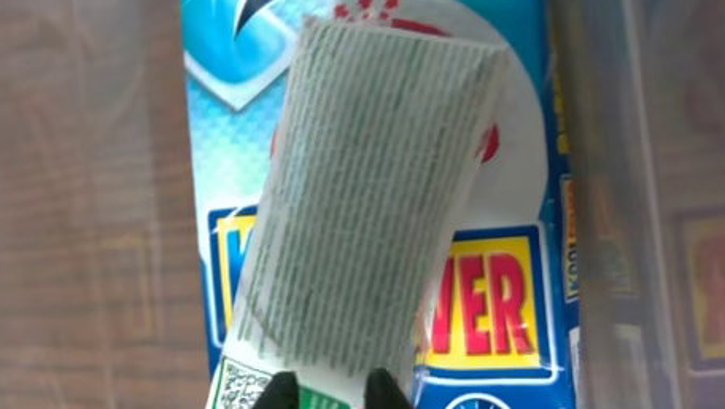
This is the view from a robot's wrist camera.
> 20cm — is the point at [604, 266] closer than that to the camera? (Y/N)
Y
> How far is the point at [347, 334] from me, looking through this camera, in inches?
4.4in
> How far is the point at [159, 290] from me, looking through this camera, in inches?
7.5in
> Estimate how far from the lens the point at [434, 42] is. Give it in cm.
11.5cm
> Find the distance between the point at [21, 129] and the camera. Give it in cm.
20.2cm
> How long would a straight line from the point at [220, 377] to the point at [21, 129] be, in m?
0.155m
